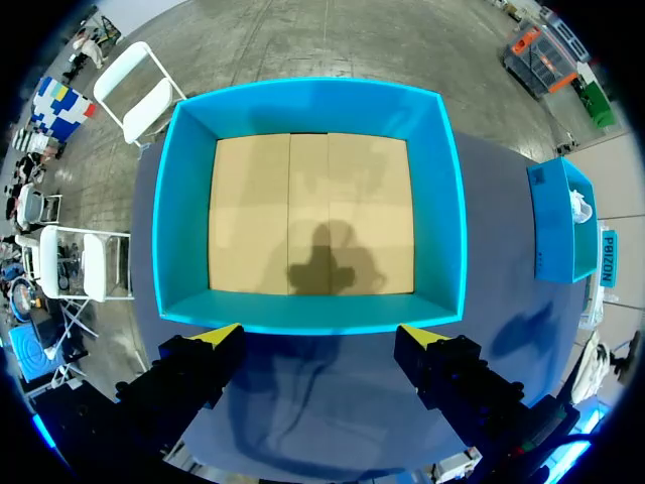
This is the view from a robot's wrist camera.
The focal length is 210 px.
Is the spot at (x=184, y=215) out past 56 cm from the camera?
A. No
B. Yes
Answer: A
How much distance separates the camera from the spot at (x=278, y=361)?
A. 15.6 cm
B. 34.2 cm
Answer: B
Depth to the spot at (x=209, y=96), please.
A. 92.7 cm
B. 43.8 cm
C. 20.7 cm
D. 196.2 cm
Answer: C
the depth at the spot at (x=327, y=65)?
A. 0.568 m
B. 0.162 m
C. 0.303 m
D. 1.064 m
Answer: D
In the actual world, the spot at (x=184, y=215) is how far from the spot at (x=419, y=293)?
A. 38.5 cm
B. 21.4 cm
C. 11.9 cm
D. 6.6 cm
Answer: A
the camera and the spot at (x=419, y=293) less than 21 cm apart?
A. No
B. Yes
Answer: A
